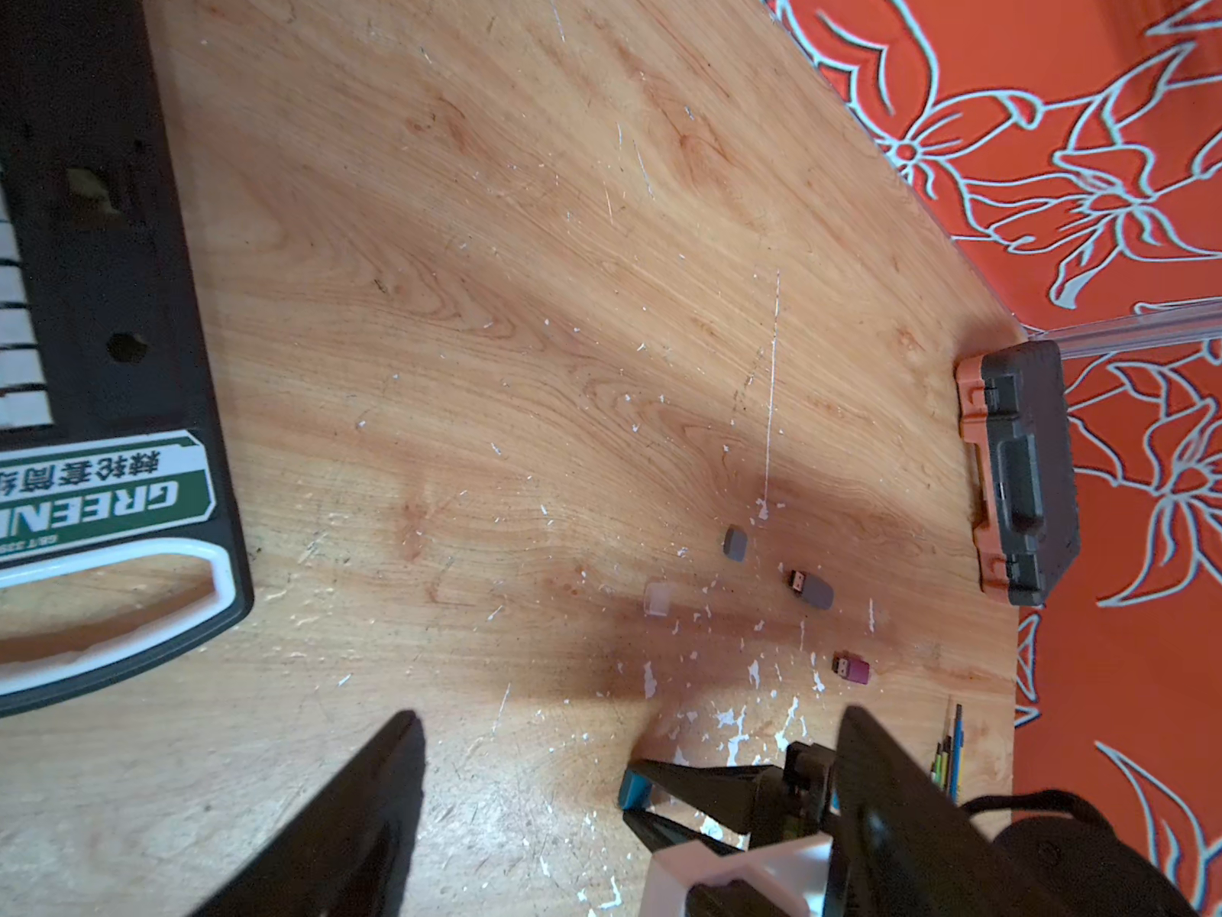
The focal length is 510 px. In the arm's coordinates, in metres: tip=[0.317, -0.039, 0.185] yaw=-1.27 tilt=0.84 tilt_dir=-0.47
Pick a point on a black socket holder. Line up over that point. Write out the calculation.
Black socket holder: pixel (88, 260)
Going straight down, the gripper lands at: (402, 600)
Offset right in the image ≈ -0.100 m
Offset up in the image ≈ 0.111 m
Image right, in the arm's axes = (cos(yaw), sin(yaw)) = (cos(-1.27), sin(-1.27)) = (0.296, -0.955)
Image up, in the arm's axes = (-sin(yaw), cos(yaw)) = (0.955, 0.296)
Move = offset right · image right + offset up · image up = -0.100 · (0.296, -0.955) + 0.111 · (0.955, 0.296) = (0.076, 0.128) m
Target = tip + move = (0.317, -0.039) + (0.076, 0.128) = (0.393, 0.089) m
Distance to move = √(0.076² + 0.128²) = 0.149 m
Lined up before the move (within 0.02 m)? 0.149 ≥ 0.02, so no
